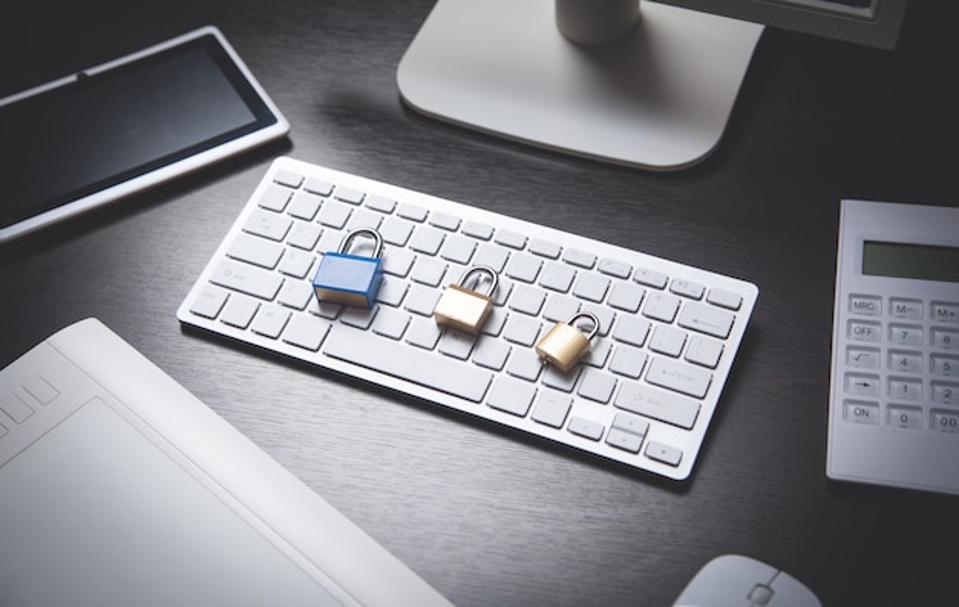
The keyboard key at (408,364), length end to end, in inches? I'd put the keyboard key at (408,364) at 3.5 inches.
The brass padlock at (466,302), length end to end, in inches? I'd put the brass padlock at (466,302) at 1.5 inches.
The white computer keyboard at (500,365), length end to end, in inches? I'd put the white computer keyboard at (500,365) at 10.9 inches.
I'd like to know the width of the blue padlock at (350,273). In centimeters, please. Around 3.5 centimeters across.
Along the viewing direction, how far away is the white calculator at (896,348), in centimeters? I'd estimate 78.5 centimeters.
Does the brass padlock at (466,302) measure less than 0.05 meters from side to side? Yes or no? Yes.
